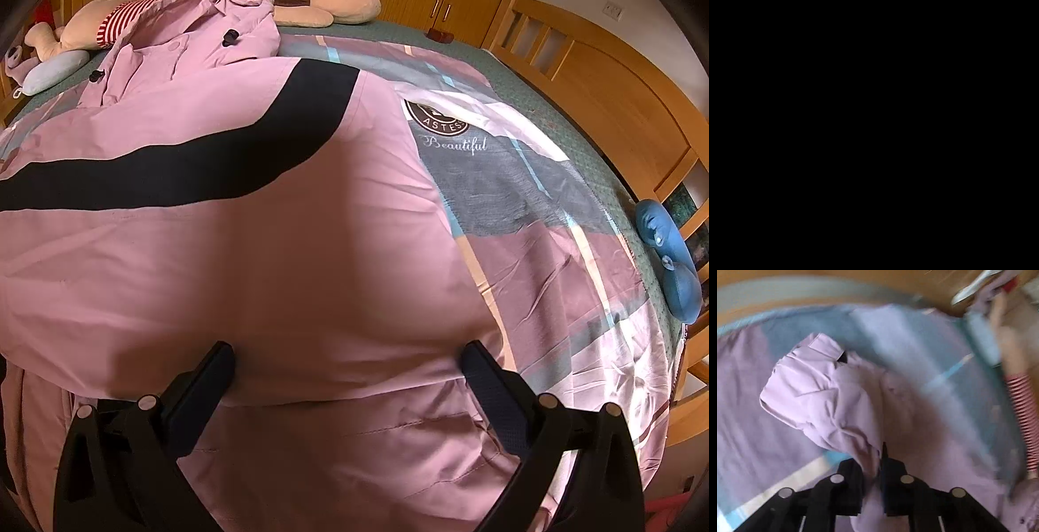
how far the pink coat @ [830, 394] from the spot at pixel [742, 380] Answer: about 102 millimetres
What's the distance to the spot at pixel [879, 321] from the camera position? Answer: about 279 millimetres
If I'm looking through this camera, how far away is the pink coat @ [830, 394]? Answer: about 113 millimetres
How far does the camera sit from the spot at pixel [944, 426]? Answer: about 251 millimetres
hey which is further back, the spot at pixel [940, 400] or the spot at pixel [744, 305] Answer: the spot at pixel [940, 400]
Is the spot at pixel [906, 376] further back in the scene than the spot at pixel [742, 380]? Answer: yes
